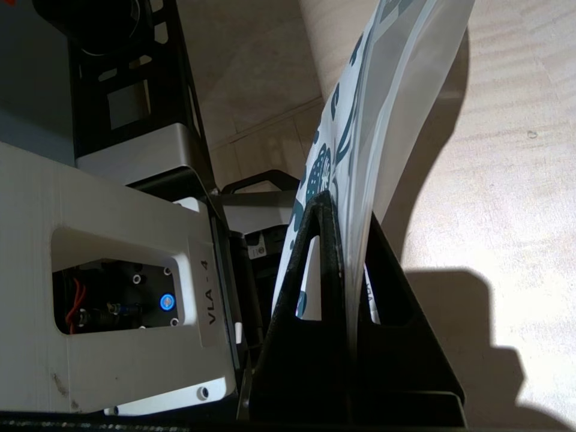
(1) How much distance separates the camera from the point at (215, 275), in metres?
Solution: Looks like 0.39 m.
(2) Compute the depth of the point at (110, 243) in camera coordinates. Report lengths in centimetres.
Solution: Estimated at 27 cm.
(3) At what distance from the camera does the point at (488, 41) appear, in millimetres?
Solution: Roughly 229 mm from the viewpoint.
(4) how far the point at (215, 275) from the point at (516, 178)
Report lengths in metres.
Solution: My estimate is 0.28 m.
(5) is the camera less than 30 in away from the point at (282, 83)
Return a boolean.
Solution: false
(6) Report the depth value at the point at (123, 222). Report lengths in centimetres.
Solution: The camera is 28 cm from the point at (123, 222).
